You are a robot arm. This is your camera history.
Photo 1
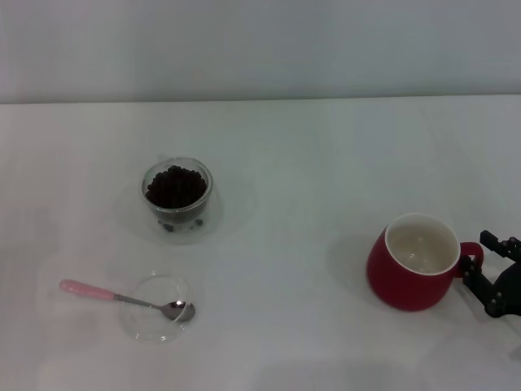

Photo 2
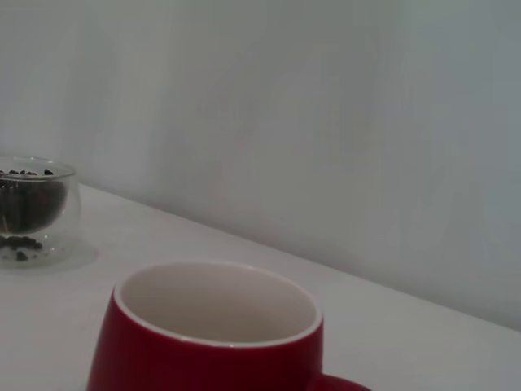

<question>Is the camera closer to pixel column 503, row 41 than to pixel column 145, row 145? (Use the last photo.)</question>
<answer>Yes.</answer>
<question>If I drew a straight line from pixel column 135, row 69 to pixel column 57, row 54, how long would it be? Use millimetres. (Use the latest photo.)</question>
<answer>About 138 millimetres.</answer>
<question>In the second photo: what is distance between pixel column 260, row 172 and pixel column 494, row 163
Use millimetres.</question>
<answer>About 240 millimetres.</answer>
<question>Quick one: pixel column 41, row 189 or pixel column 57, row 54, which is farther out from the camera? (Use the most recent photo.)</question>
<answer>Pixel column 57, row 54.</answer>
